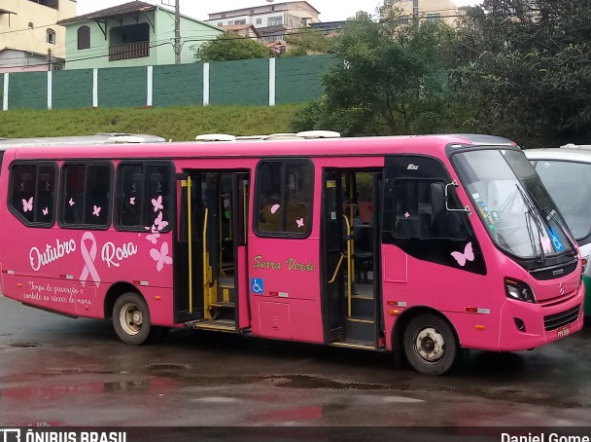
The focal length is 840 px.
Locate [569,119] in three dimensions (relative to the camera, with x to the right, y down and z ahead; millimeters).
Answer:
(5687, -2111, 17429)

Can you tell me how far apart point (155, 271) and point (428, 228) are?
13.0ft

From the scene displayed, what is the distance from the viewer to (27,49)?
2507 inches

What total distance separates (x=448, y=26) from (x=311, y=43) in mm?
26374

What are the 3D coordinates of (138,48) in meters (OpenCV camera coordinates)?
(-9.23, -10.15, 49.28)

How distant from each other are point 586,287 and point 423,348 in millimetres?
3267

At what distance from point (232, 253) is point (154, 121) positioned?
24.0 meters

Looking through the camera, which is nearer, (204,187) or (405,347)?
(405,347)

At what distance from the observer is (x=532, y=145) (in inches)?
774

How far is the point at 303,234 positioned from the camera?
9.86m

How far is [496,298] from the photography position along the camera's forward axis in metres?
8.62

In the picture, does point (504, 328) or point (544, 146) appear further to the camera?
point (544, 146)

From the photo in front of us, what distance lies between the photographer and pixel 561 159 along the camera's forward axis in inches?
497

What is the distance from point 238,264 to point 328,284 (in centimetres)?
132

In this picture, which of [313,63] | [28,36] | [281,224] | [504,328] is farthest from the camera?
[28,36]

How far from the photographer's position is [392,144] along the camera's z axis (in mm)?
9350

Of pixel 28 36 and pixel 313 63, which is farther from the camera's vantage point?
pixel 28 36

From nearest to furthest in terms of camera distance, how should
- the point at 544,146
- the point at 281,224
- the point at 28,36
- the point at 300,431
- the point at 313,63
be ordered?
the point at 300,431 → the point at 281,224 → the point at 544,146 → the point at 313,63 → the point at 28,36

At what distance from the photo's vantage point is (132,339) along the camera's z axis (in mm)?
11722

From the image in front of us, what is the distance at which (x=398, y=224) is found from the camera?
366 inches

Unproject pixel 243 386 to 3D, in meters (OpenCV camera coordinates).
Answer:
(-0.57, 1.79, 9.10)

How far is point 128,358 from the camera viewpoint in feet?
35.7

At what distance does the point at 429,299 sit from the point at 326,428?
2370 mm
